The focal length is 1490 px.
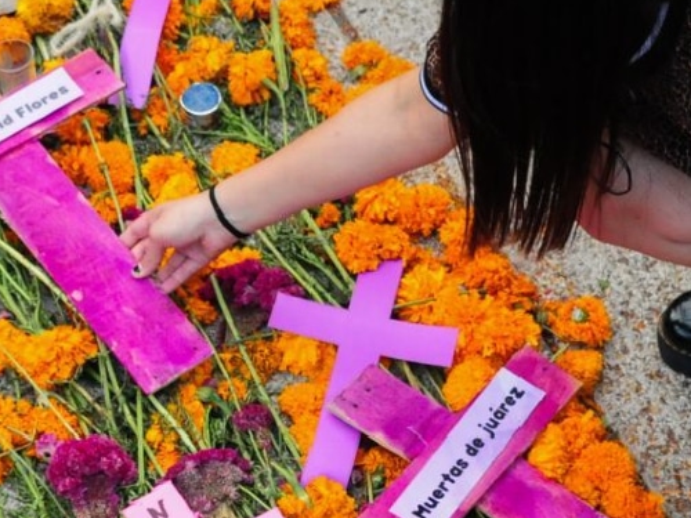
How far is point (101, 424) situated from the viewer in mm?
2300

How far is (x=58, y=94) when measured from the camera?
2.55 m

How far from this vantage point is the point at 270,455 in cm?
227

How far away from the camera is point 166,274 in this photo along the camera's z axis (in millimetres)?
2290

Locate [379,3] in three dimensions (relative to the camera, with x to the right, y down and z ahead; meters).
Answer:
(0.06, -0.48, 2.78)

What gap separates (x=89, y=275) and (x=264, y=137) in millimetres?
410

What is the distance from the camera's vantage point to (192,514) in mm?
2179

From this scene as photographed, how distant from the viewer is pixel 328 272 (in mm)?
2429

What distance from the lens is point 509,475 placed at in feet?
7.16

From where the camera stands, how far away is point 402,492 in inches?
84.7

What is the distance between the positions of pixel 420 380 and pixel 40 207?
0.68m

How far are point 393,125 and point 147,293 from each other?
60cm

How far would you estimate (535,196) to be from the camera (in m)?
1.78

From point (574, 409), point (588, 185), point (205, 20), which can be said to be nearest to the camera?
point (588, 185)

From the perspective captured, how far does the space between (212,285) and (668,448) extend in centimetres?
76

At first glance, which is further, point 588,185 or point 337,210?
point 337,210

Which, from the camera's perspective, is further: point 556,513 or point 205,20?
point 205,20

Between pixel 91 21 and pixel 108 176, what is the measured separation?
1.05 ft

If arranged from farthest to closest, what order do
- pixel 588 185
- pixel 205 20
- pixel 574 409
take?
pixel 205 20 > pixel 574 409 > pixel 588 185

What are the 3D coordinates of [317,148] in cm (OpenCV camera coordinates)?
(-4, -15, 199)

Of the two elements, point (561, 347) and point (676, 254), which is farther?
point (561, 347)

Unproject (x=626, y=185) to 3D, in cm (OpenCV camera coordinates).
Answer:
(36, -9, 192)

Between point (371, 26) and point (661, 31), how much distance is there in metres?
1.19
